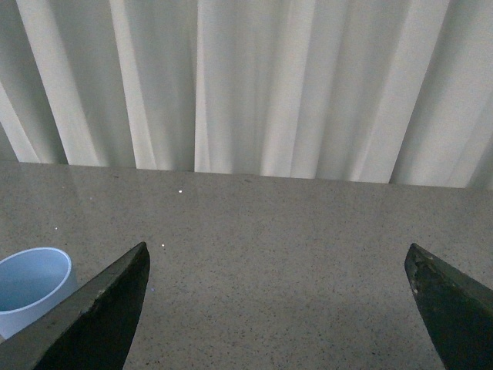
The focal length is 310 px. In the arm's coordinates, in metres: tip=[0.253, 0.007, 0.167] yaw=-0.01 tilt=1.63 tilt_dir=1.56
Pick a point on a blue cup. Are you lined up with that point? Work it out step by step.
Blue cup: at (31, 280)
Going straight down, the gripper lands: below the picture
Offset right in the picture ≈ -0.240 m
Offset up in the picture ≈ 0.175 m
Picture right, in the arm's axes = (cos(yaw), sin(yaw)) = (cos(-0.01), sin(-0.01)) = (1.000, -0.010)
Picture up, in the arm's axes = (-sin(yaw), cos(yaw)) = (0.010, 1.000)
Move = offset right × picture right + offset up × picture up = -0.240 × (1.000, -0.010) + 0.175 × (0.010, 1.000) = (-0.238, 0.177) m
New position = tip + move = (0.253, 0.007) + (-0.238, 0.177) = (0.015, 0.184) m
Distance to move = √((-0.238)² + 0.177²) = 0.297 m
Lined up (within 0.02 m)? 0.297 ≥ 0.02, so no
